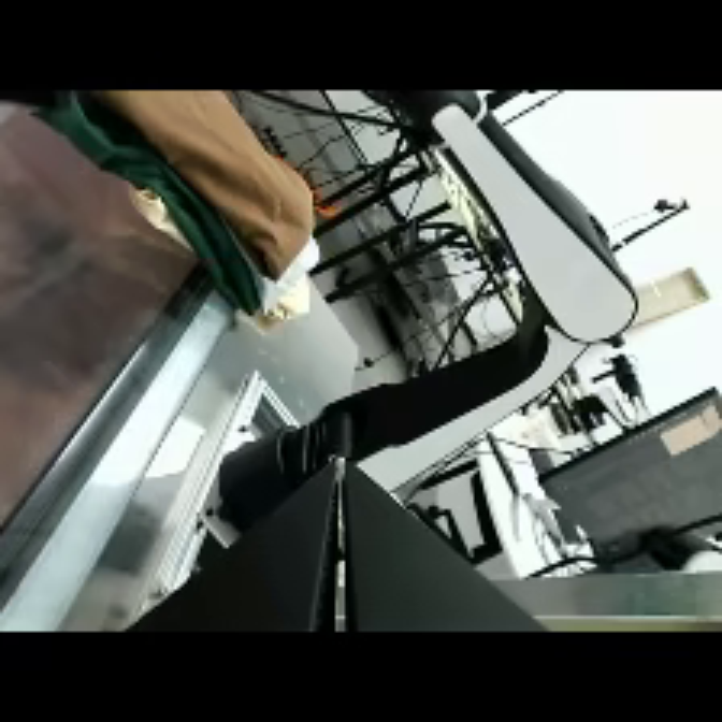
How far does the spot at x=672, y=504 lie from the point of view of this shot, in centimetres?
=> 157.3 cm
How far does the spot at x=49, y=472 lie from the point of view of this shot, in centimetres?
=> 58.2 cm
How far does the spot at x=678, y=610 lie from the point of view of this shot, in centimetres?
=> 32.5 cm
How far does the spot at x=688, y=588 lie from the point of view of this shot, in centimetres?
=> 33.5 cm
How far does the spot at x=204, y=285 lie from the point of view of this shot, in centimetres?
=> 90.3 cm
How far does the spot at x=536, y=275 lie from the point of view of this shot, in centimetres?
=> 58.1 cm
